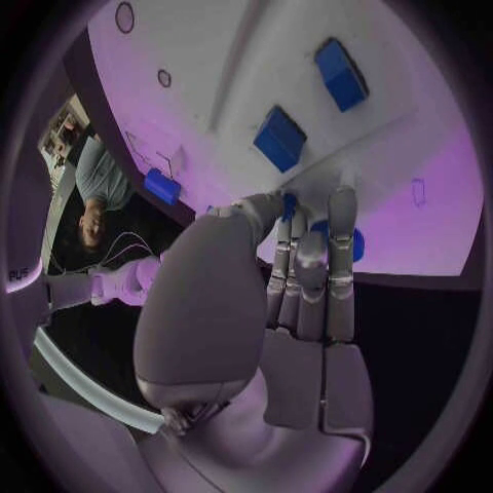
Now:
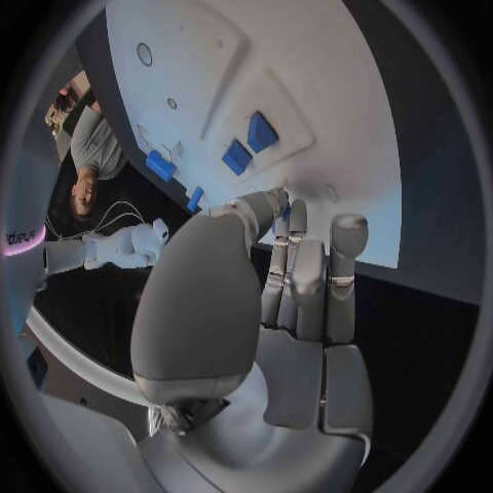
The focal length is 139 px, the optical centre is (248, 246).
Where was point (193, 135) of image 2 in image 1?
[200, 124]
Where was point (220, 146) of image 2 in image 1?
[246, 130]
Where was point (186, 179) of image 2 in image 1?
[194, 199]
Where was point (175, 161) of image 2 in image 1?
[177, 177]
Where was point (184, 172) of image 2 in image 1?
[191, 190]
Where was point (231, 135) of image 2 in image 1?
[268, 103]
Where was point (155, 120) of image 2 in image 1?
[147, 120]
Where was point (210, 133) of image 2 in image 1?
[226, 115]
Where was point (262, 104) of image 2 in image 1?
[337, 31]
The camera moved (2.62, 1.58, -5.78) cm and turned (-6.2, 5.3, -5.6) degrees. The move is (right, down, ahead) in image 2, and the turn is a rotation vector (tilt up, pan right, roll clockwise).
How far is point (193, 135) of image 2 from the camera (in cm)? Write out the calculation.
Same point in image 1: (200, 124)
Lens distortion: too large to triangulate
Estimated depth ≈ 13.1 cm
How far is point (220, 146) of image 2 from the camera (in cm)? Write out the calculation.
Same point in image 1: (246, 130)
Lens distortion: too large to triangulate
Estimated depth ≈ 13.3 cm
